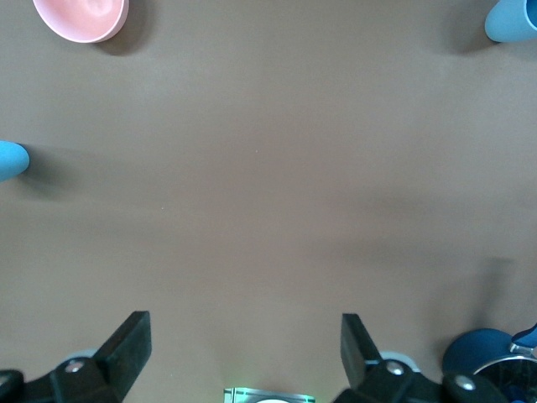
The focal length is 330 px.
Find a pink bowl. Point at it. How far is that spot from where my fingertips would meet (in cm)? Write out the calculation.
Where the fingertips would meet: pixel (249, 321), depth ≈ 16.4 cm
Pink bowl: pixel (85, 21), depth ≈ 50.4 cm
Ahead = object depth − fingertip depth = 50.4 − 16.4 = 34.0 cm
Right of the fingertips ≈ -28.0 cm
Down from the fingertips ≈ -34.4 cm
Straight-line distance = √(ahead² + right² + down²) = √(34.0² + (-28.0)² + (-34.4)²) = 55.9 cm
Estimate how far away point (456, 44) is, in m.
0.50
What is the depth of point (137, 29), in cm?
51.7
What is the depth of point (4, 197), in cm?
60.5
